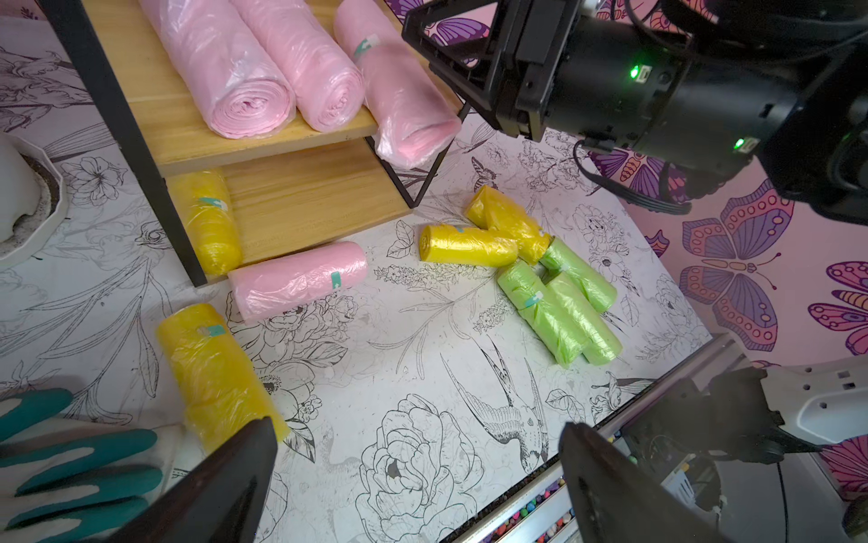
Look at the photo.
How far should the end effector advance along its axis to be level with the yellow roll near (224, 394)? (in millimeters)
118 mm

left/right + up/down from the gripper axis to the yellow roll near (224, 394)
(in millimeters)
Left by 162 mm and down by 115 mm

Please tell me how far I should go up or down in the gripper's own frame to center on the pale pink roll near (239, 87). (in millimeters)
Up by 95 mm

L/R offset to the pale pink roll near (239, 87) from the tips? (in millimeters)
Left by 110 mm

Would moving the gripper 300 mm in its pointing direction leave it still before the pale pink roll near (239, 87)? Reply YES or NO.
NO

